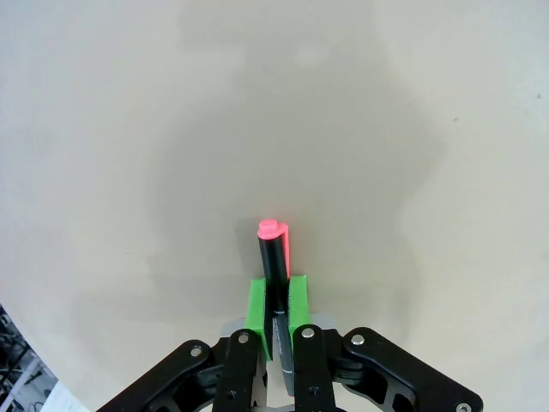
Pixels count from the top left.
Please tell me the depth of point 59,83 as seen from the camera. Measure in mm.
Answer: 119 millimetres
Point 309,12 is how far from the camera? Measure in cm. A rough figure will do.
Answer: 11 centimetres
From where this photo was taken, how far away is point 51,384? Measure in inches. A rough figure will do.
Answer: 70 inches
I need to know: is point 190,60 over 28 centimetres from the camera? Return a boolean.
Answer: False
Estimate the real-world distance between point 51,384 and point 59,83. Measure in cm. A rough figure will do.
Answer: 284 centimetres
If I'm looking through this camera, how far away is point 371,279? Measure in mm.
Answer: 155 millimetres
